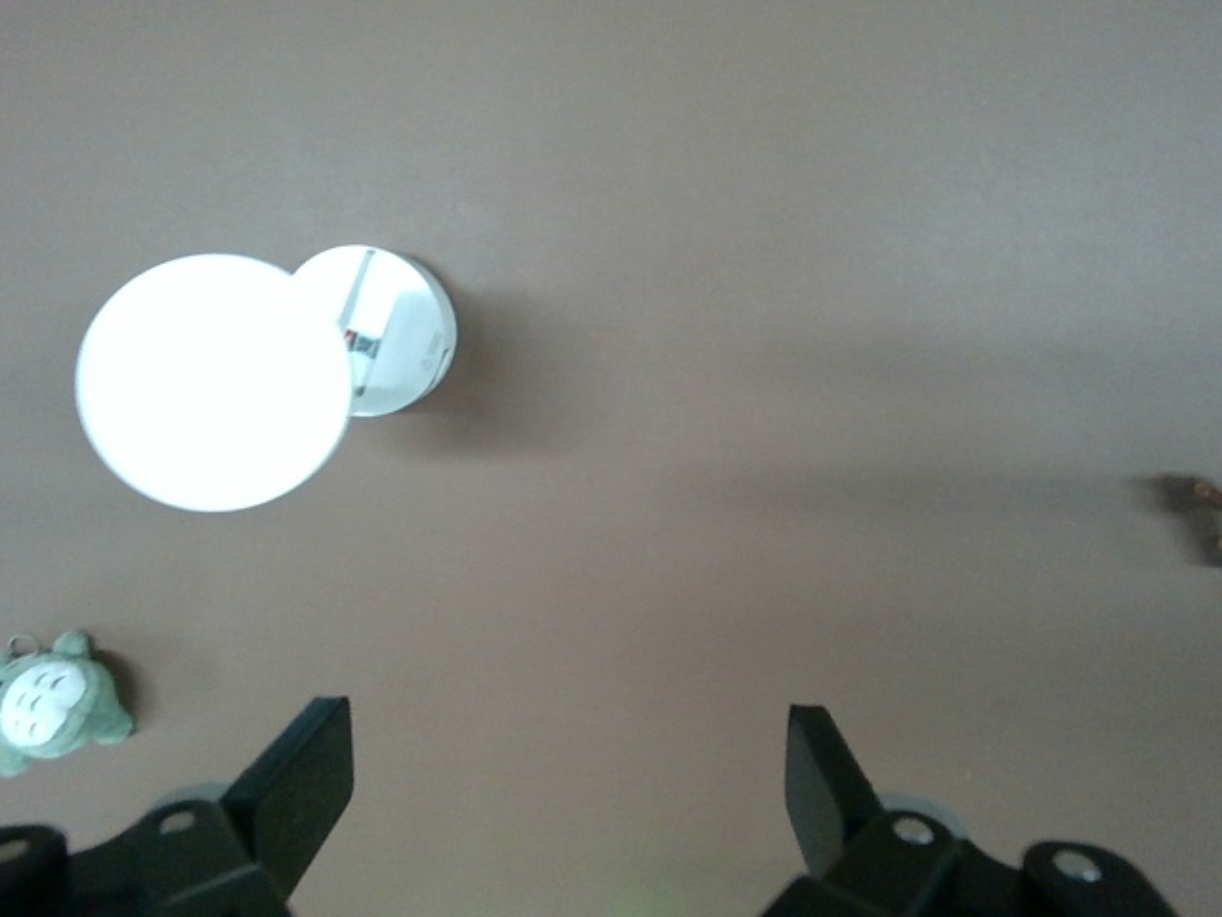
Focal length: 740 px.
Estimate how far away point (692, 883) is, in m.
0.647
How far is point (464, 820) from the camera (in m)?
0.638
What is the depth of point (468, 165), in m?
0.518
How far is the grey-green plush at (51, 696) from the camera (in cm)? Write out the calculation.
Real size ≈ 8.4 cm
Opposite edges: (37, 651), (69, 753)
Size in pixels = √((69 − 37)² + (753 − 651)²) = 107 px
Depth = focal length × real size / size in pixels = 740 × 8.4 / 107 = 58.1 cm
